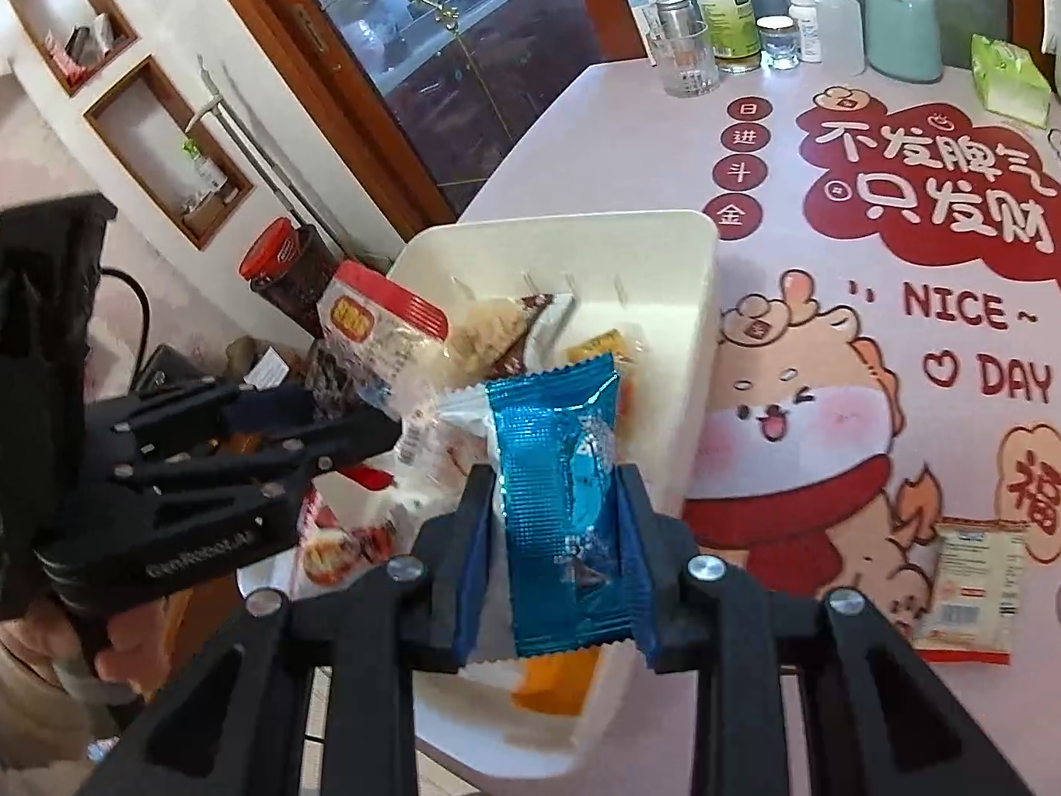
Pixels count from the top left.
- The blue foil snack near [562, 481] — how wide is it in reality? I need it in millimetres. Roughly is fine.
- Close to 28 millimetres.
- What's the distance to the white bin near [675, 255] from the camera position? I need it in millimetres. Roughly is fine.
- About 301 millimetres.
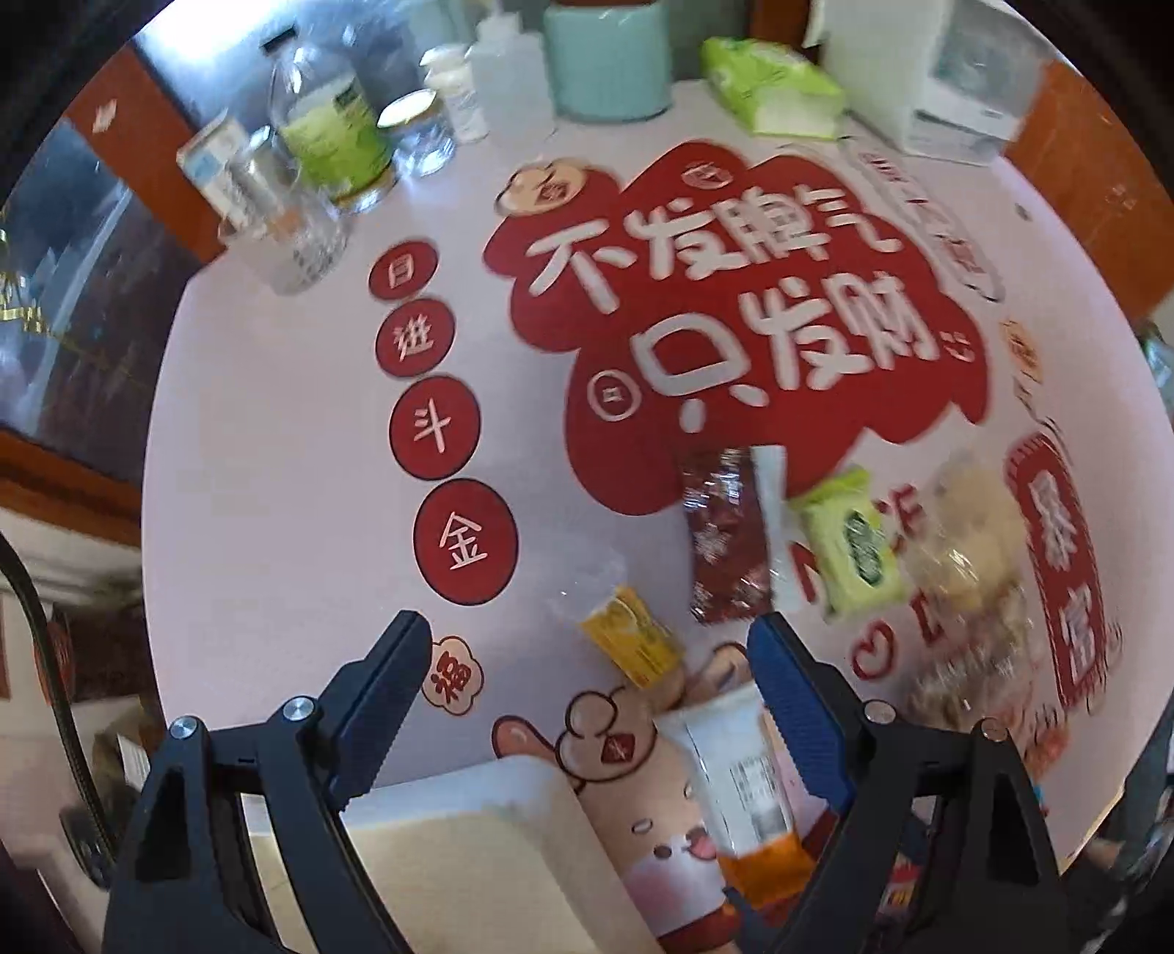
- The small yellow packet near [634, 643] — how wide is it in reality? I need it in millimetres. Roughly is fine.
- Close to 26 millimetres.
- What's the distance to the dark red packet near [723, 543] from the camera position? I need it in millimetres. Roughly is fine.
- About 191 millimetres.
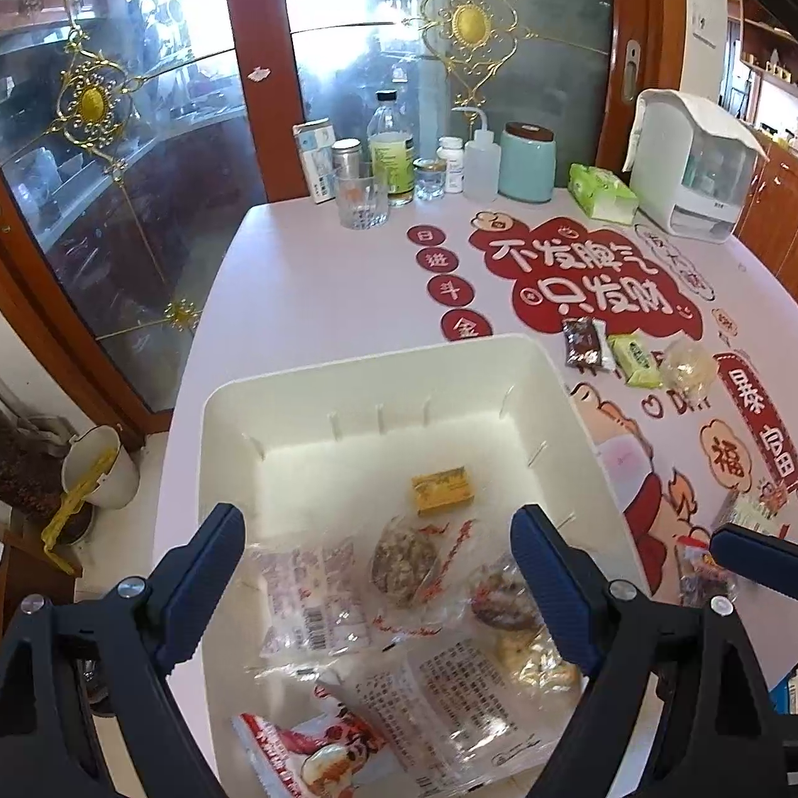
- What's the distance to the yellow box near [442, 493] from the camera position? I need it in millimetres. Roughly is fine.
- About 271 millimetres.
